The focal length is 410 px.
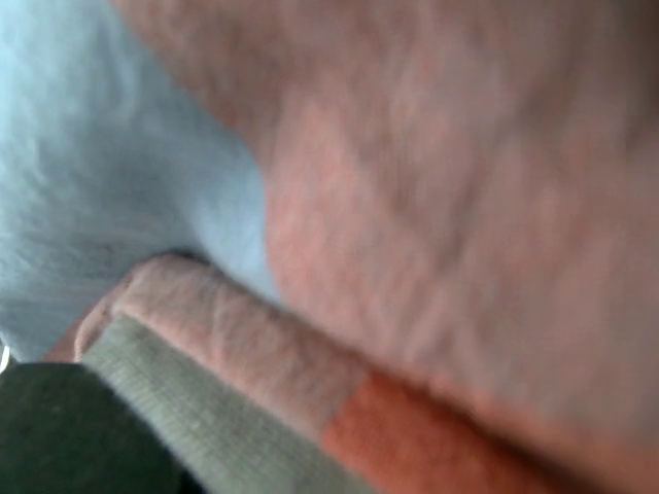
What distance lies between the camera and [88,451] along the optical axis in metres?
0.030

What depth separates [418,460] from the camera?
0.027 metres

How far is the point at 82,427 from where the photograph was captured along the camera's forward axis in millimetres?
31

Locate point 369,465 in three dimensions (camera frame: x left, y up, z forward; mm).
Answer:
(-2, -16, 29)

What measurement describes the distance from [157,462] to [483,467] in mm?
23

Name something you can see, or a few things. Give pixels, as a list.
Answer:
- folded hem (238,351)
- pillowcase (412,206)

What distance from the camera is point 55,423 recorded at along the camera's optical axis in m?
0.031

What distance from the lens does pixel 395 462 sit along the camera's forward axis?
2.7cm

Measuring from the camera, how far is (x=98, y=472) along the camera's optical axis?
29mm

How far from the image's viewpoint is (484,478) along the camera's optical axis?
0.089 ft

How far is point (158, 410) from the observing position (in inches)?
1.24

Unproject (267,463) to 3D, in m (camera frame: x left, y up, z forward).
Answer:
(0.005, -0.016, 0.029)
